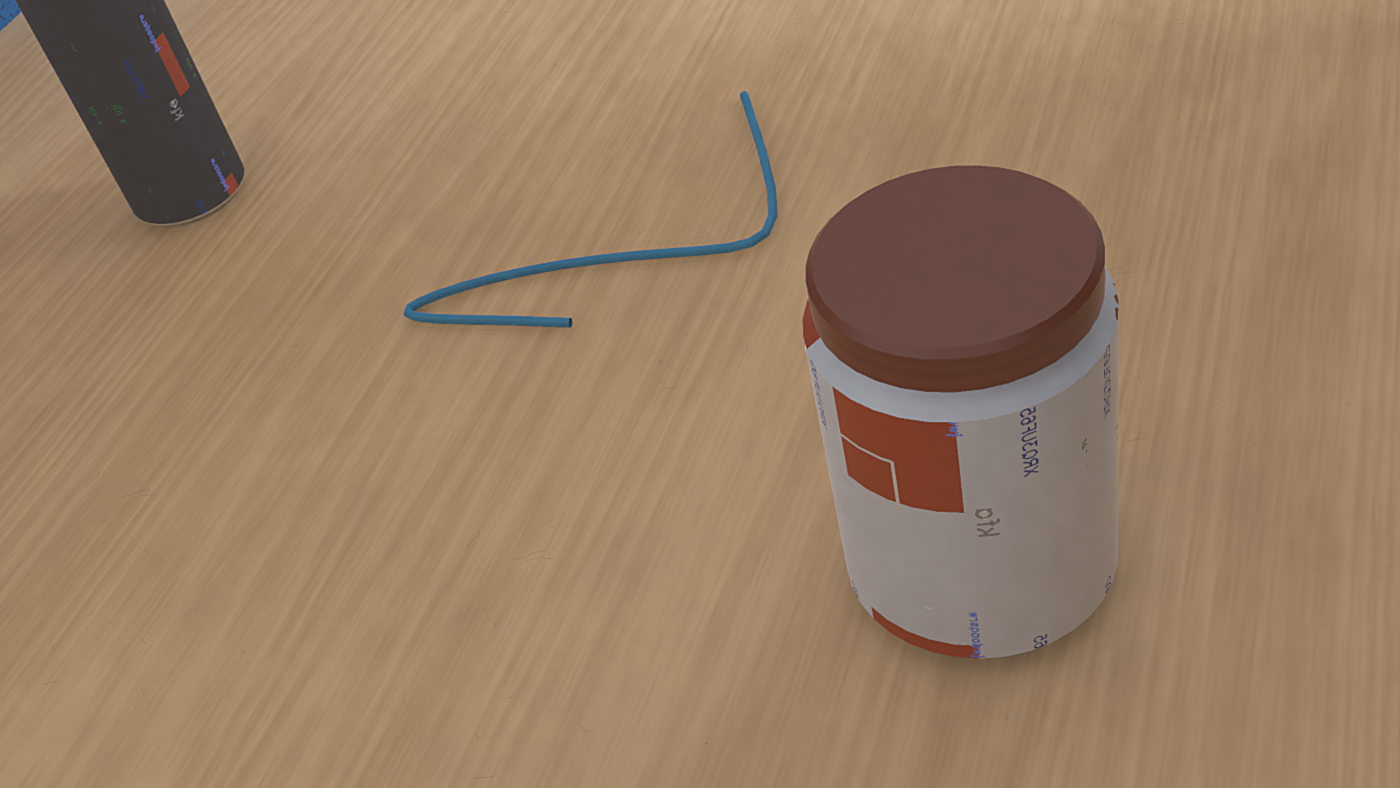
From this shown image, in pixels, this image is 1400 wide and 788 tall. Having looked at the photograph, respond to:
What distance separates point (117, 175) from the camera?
2.204 ft

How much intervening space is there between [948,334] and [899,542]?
7.3 cm

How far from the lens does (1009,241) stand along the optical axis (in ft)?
1.270

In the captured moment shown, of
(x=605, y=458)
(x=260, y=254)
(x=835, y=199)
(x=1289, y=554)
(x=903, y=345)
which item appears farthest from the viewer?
(x=260, y=254)

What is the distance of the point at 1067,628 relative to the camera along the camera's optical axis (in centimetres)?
44.0

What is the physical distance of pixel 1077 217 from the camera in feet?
1.275

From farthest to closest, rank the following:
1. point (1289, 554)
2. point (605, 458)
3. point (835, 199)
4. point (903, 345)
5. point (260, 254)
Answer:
point (260, 254)
point (835, 199)
point (605, 458)
point (1289, 554)
point (903, 345)

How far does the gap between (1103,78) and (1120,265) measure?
0.391ft

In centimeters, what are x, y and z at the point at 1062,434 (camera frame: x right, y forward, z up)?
(9.1, 38.5, -1.0)

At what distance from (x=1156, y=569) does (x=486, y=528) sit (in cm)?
21.8

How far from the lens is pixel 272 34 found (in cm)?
80.2

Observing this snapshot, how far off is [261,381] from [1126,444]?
0.326 m

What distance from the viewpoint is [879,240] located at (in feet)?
1.302

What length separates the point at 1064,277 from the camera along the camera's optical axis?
1.226ft

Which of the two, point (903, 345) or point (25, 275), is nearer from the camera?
point (903, 345)

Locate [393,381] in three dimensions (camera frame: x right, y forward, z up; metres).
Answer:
(-0.116, 0.585, 0.005)

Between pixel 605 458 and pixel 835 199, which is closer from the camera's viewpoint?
pixel 605 458

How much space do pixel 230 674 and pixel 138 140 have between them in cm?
26.6

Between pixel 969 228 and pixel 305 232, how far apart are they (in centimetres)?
36.5

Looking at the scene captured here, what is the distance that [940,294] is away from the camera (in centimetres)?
37.8

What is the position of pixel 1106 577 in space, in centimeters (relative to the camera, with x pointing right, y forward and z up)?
(11.7, 44.4, -5.3)

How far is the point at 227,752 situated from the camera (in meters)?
0.475
